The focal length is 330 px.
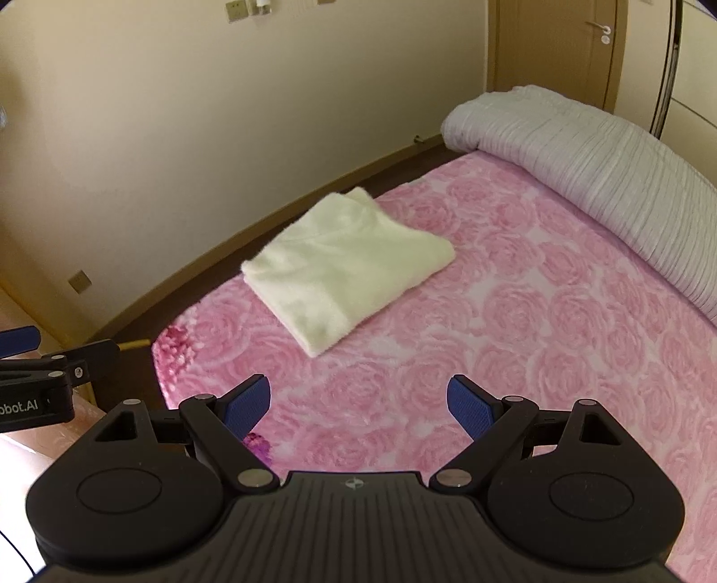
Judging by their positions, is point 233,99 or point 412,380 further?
point 233,99

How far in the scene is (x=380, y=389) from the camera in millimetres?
472

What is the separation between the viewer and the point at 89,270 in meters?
1.009

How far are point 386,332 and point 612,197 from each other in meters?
0.603

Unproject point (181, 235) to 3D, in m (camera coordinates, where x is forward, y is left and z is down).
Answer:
(1.230, 0.723, -0.292)

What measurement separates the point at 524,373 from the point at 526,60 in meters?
1.969

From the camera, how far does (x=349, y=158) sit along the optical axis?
5.036 ft

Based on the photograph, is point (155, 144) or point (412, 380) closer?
point (412, 380)

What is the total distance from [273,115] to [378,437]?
1.245m

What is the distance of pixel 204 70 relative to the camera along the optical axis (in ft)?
2.852

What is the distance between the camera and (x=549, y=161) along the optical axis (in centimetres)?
65.5

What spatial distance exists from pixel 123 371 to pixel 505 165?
1556mm

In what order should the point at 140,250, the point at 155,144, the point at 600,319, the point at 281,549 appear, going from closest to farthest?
the point at 281,549, the point at 600,319, the point at 155,144, the point at 140,250

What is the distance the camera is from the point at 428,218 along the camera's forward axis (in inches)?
26.73

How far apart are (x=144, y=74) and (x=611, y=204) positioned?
139.8 cm

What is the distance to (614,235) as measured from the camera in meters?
0.607

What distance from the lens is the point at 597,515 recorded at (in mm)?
39

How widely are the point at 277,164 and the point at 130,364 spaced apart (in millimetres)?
1053

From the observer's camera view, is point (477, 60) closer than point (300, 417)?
No

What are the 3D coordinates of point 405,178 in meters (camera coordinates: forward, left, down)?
(1.651, -0.255, -0.664)

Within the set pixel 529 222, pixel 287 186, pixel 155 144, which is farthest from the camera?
pixel 287 186

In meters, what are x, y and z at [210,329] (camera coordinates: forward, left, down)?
(0.546, 0.255, 0.041)

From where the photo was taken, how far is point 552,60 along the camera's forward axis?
1.271 metres
